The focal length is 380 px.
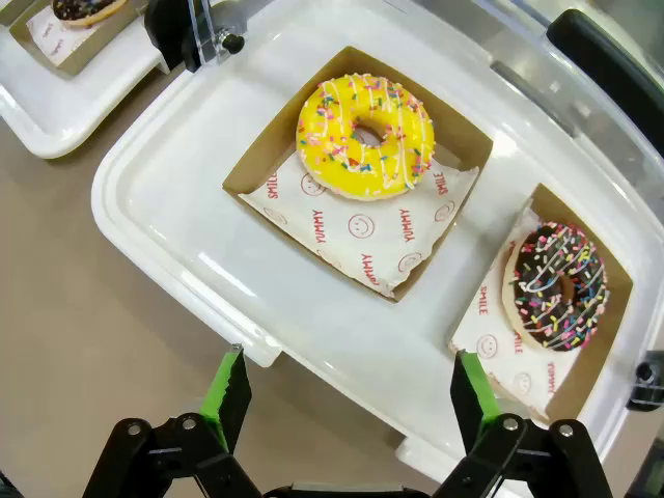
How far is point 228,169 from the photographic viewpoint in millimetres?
251

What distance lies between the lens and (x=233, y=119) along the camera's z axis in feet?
0.837

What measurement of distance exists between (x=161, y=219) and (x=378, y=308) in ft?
0.523

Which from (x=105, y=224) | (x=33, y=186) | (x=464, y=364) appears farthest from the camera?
(x=33, y=186)

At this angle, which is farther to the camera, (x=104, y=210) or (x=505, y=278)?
(x=505, y=278)

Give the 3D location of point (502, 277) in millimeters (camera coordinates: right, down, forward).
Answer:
(123, 15, 255)

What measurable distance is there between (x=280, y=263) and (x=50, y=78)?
279 millimetres

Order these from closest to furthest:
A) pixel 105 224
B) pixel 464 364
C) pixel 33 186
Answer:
pixel 464 364 → pixel 105 224 → pixel 33 186

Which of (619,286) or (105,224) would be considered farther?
(619,286)

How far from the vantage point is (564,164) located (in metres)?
0.286

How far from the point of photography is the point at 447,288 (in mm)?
257

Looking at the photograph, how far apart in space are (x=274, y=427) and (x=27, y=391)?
0.674 ft

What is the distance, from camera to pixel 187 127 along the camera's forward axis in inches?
9.79

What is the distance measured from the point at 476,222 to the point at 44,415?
14.57 inches

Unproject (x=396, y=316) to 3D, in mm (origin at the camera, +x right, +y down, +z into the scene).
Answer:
(43, 40, 251)

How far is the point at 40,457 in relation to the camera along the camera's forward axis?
0.677ft

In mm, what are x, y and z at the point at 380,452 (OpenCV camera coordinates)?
(34, 139, 242)

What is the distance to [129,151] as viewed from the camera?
0.755ft

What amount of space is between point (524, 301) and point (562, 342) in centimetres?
4.5

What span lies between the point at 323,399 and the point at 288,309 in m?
0.067

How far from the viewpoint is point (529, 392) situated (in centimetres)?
25.2

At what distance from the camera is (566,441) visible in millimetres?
78
